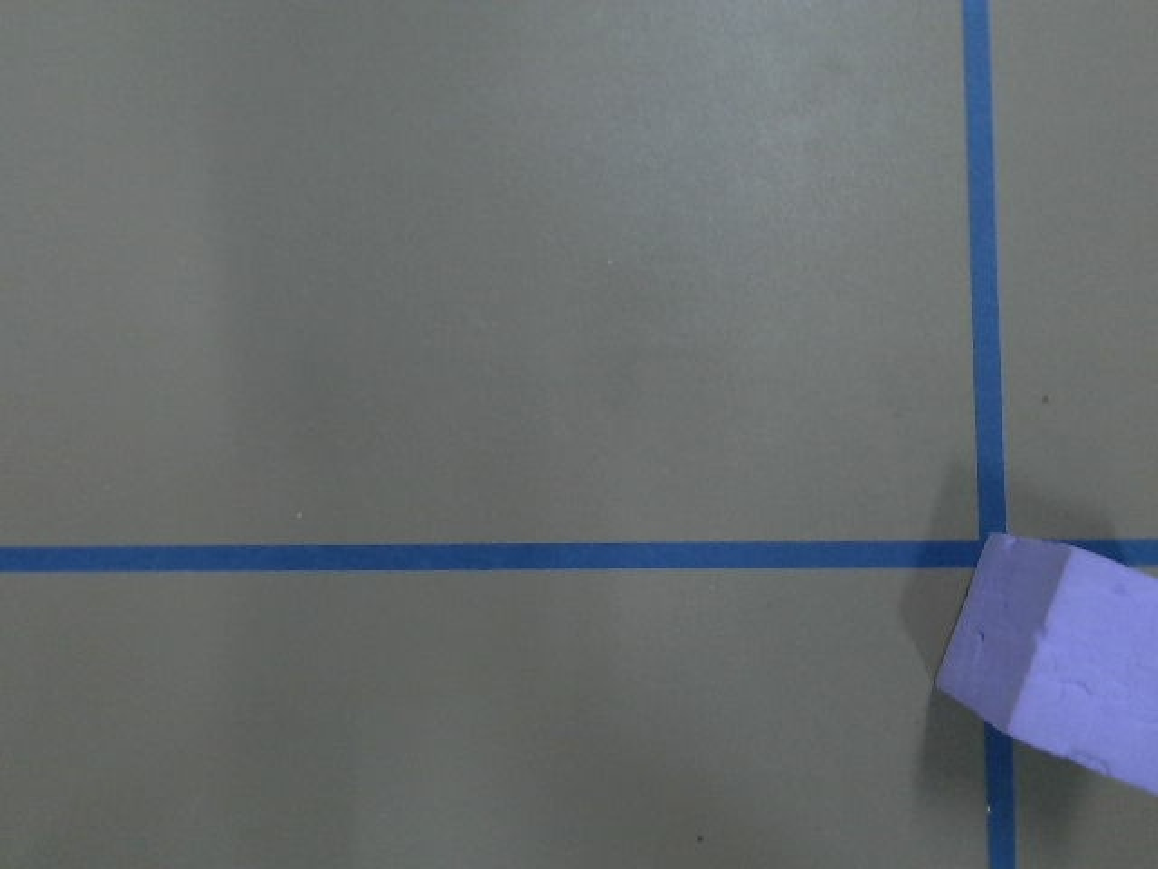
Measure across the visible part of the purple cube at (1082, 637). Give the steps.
Actual span ≈ 6.2 cm
Edge pixels: (1041, 748), (1111, 562)
Span in the image = √((1111 - 1041)² + (748 - 562)²) = 199 px
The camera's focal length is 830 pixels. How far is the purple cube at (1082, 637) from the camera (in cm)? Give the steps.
Distance from the camera = focal length · actual span / span in the image = 830 · 6.2 / 199 = 25.9 cm
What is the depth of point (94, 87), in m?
0.350
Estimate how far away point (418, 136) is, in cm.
34.2
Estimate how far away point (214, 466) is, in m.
0.336
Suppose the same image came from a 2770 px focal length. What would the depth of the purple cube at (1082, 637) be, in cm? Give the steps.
Distance from the camera = focal length · actual span / span in the image = 2770 · 6.2 / 199 = 86.3 cm
